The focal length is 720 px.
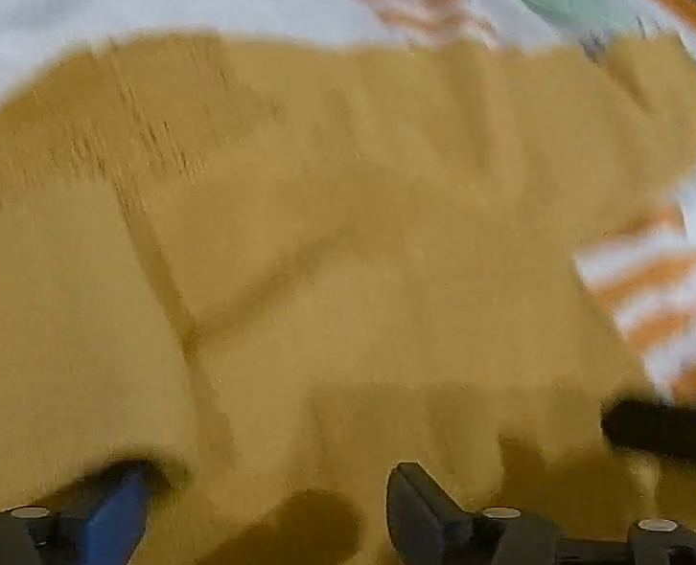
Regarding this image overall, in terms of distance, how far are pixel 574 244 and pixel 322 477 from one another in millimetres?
164

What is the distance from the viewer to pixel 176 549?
0.139m

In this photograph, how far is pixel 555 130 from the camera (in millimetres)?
338

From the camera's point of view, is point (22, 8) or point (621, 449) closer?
point (621, 449)

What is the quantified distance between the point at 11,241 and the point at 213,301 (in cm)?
5.7

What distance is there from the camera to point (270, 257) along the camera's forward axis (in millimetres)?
203

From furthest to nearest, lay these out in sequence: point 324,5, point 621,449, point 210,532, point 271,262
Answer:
point 324,5
point 271,262
point 621,449
point 210,532

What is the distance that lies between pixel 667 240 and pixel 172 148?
0.740 feet

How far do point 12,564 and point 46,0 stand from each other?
26.5 cm

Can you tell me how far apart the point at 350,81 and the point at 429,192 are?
0.077 m

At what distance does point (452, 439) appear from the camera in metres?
0.183

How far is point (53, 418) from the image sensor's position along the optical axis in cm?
14.2

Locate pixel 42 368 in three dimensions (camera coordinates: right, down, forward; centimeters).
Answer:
(-6.9, 1.9, 15.0)

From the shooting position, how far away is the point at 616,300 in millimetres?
271

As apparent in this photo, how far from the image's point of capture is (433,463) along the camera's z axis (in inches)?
6.92

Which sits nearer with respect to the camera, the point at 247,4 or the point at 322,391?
the point at 322,391

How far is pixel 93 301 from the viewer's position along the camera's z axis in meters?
0.165

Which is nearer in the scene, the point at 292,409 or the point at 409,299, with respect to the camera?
the point at 292,409

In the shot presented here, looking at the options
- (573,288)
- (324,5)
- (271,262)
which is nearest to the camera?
(271,262)

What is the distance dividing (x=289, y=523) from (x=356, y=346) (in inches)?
2.23

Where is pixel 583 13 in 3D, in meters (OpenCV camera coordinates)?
(0.184, -0.206, 0.501)

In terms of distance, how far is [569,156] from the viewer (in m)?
0.327

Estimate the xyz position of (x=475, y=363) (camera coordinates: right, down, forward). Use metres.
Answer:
(0.038, 0.023, 0.205)
